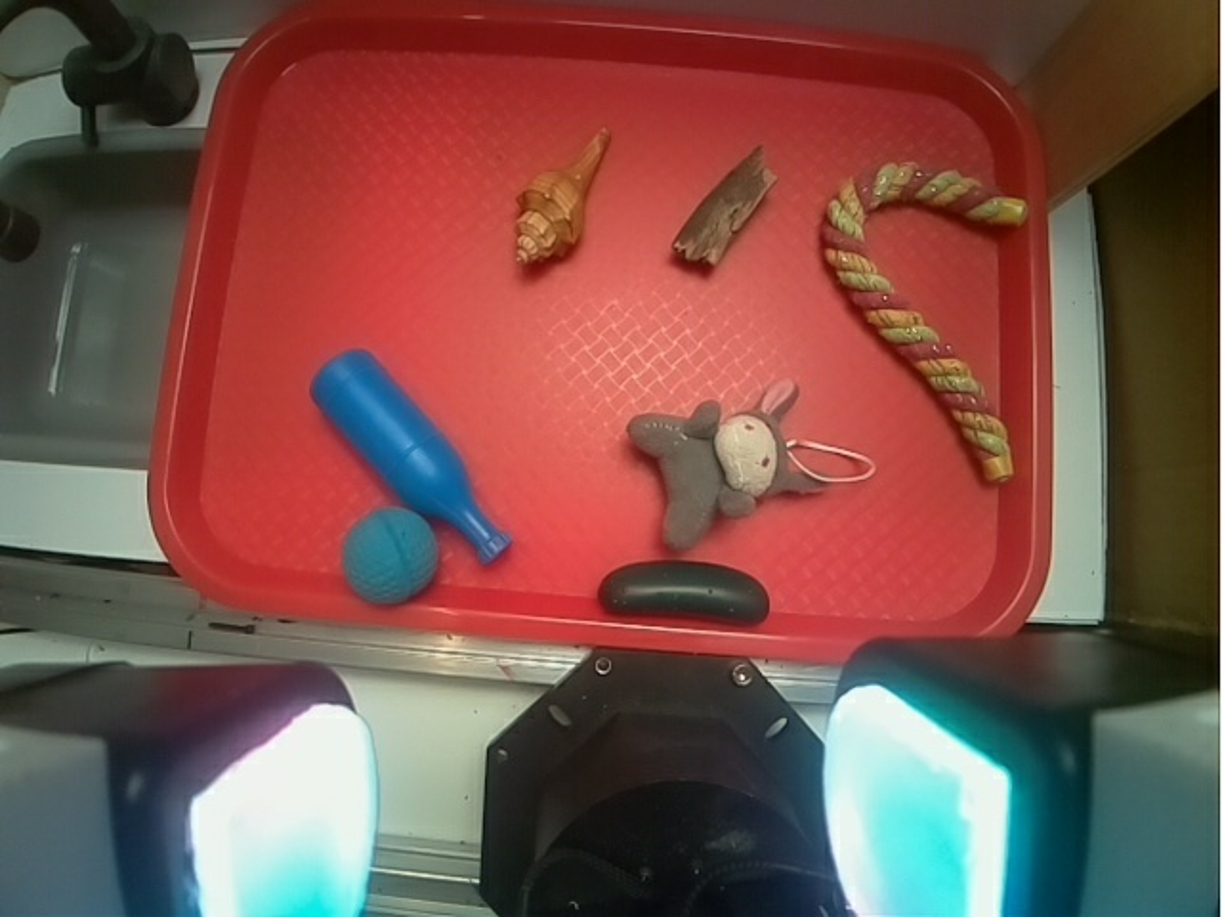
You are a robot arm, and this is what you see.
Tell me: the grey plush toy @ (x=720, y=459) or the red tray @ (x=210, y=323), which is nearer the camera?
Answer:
The grey plush toy.
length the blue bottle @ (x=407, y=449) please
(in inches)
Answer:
Roughly 4.4 inches.
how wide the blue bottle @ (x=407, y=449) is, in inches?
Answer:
Roughly 1.3 inches.
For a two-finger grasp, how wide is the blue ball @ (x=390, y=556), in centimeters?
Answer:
Roughly 4.1 centimeters.
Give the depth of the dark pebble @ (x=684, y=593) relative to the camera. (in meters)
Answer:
Roughly 0.263 meters.
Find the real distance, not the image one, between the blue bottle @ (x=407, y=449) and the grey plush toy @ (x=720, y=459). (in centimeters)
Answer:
Roughly 13.1 centimeters.
